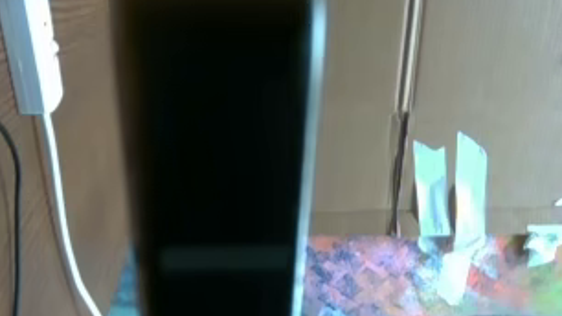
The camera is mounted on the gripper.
[INFO] distance camera to the spot at pixel (515, 54) (centimetres): 94.2
[INFO] nearer the camera, the spot at pixel (15, 228) or the spot at pixel (522, 188): spot at pixel (15, 228)
[INFO] the spot at pixel (417, 46) distance from lens (centimetres): 93.0
[INFO] the spot at pixel (359, 109) distance from the spot at pixel (417, 46) (centimetres): 12.6
[INFO] the spot at pixel (322, 245) distance from the spot at pixel (515, 54) (centimetres): 43.4
[INFO] dist the spot at pixel (522, 188) to the spot at pixel (415, 94) (centimetres): 25.7
[INFO] the spot at pixel (359, 109) distance from lens (centimetres): 96.5
